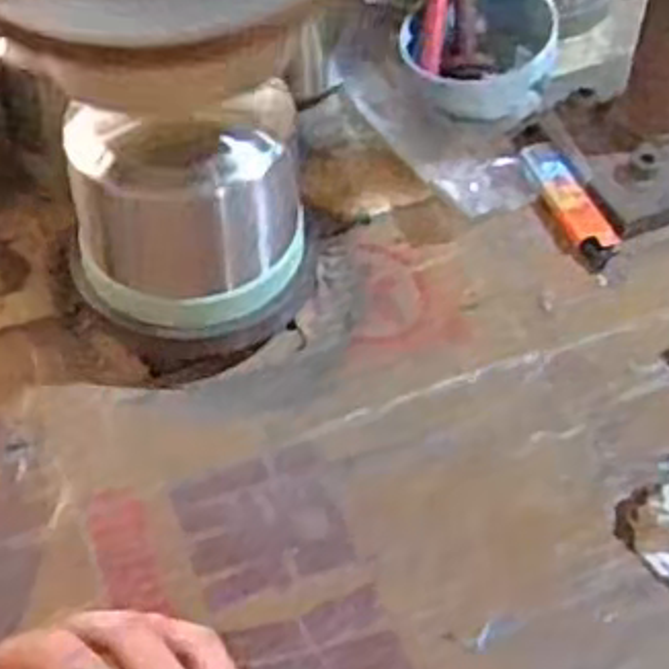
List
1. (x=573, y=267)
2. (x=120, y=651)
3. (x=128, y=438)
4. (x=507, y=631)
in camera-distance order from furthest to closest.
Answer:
(x=573, y=267) > (x=128, y=438) > (x=507, y=631) > (x=120, y=651)

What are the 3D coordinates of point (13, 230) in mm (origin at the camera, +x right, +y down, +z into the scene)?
(-173, -56, 648)

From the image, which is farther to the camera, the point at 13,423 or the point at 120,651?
the point at 13,423

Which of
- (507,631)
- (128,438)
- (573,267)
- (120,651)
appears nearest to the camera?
(120,651)

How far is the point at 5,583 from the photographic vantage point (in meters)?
0.518

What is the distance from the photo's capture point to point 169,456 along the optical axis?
0.556m

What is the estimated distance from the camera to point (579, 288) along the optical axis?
61.2cm

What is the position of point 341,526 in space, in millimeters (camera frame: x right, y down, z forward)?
(3, 83, 531)

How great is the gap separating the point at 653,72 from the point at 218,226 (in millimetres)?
235

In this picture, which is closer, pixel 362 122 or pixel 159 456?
pixel 159 456

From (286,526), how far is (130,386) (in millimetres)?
108

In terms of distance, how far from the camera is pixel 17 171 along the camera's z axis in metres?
0.638

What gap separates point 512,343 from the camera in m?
0.594

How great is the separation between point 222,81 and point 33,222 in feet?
0.774

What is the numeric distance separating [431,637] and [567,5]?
0.398m

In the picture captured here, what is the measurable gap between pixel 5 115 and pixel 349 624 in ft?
1.040

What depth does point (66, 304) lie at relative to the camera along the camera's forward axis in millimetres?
610

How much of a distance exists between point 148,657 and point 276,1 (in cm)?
24.5

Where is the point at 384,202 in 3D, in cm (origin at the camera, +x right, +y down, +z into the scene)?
(2.6, -7.0, 65.0)

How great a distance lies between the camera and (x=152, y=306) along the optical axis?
55.2 centimetres

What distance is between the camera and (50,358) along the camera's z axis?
1.937ft

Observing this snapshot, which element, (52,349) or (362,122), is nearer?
(52,349)

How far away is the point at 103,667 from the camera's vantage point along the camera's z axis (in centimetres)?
44.1
